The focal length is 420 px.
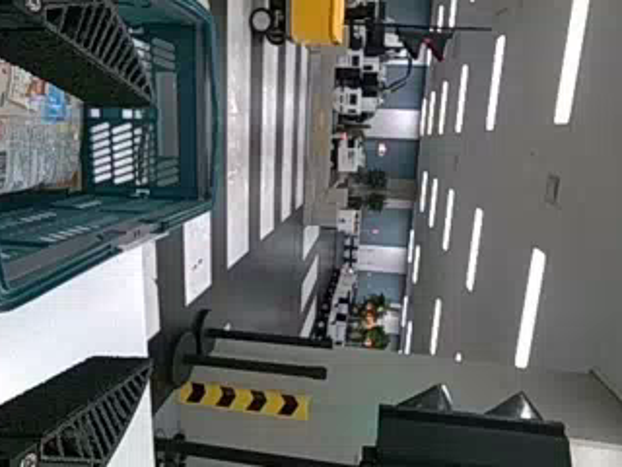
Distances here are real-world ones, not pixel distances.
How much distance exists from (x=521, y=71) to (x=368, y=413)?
14.399 feet

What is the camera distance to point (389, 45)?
10.645 meters

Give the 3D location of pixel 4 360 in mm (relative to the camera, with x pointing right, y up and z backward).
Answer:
(-290, -121, -398)

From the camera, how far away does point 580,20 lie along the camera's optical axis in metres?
3.429

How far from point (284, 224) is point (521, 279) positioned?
273.1 cm

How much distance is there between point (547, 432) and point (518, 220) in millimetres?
3458

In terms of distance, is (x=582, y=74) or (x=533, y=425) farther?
(x=582, y=74)

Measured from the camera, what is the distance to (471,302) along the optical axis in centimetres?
621.6

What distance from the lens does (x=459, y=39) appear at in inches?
334.63

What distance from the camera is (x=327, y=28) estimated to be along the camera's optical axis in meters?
3.272

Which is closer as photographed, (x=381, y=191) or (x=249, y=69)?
(x=249, y=69)

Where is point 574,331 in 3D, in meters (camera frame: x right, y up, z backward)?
(2.021, -0.755, -3.204)

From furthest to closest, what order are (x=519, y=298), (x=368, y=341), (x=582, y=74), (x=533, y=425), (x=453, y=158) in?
(x=368, y=341) > (x=453, y=158) > (x=519, y=298) > (x=582, y=74) > (x=533, y=425)

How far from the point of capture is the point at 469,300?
6396 millimetres

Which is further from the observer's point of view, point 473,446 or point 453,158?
point 453,158

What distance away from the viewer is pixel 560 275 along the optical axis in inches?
137.50

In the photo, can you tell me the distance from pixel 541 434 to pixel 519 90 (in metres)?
4.374

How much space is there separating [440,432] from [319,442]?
1.035 meters

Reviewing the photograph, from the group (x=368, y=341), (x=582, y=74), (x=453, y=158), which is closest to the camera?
(x=582, y=74)

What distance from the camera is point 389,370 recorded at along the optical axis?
284.7cm

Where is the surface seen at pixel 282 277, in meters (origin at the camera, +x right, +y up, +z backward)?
(-0.359, -0.558, -5.397)

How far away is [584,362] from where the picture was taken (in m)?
3.025

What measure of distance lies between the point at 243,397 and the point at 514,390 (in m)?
1.701
